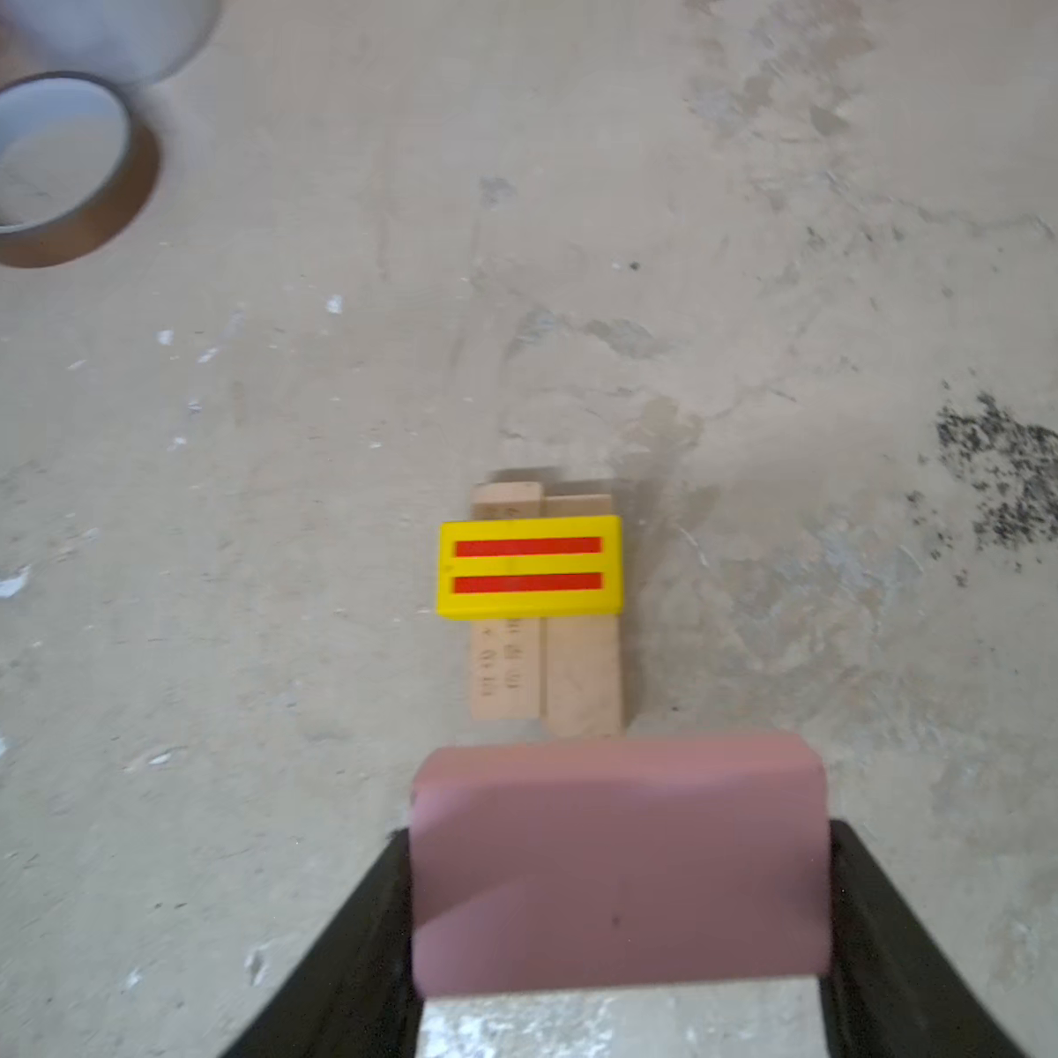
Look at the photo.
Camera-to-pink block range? about 3.2 inches
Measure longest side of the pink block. about 2.3 inches
